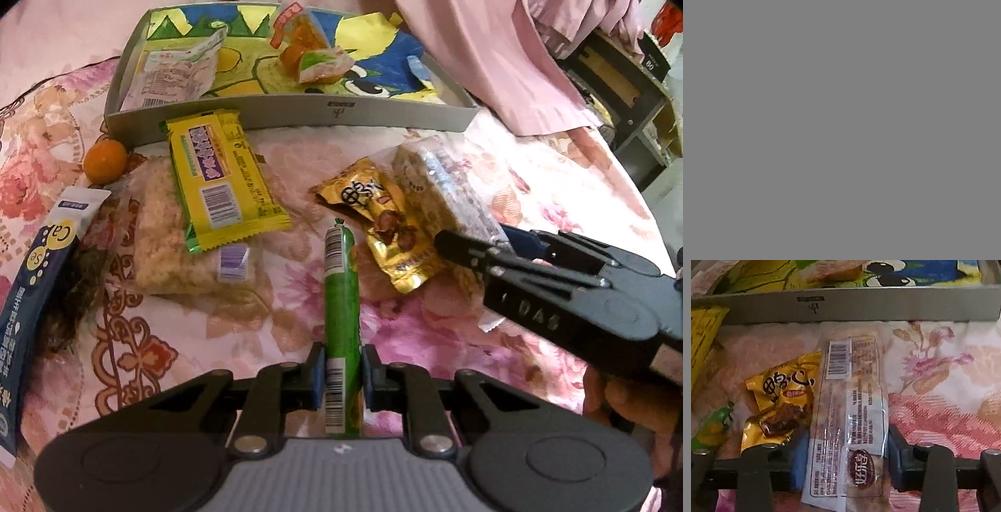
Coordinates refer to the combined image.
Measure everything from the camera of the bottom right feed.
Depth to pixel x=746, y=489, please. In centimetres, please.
Approximately 7.0cm.

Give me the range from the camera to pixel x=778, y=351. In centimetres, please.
Roughly 24.5cm from the viewpoint.

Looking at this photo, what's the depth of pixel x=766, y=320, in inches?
Close to 10.7in.

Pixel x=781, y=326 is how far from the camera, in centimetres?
The depth is 26.7cm.

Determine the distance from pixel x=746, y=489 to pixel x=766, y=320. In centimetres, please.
22.4cm

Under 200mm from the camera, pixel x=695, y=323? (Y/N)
N

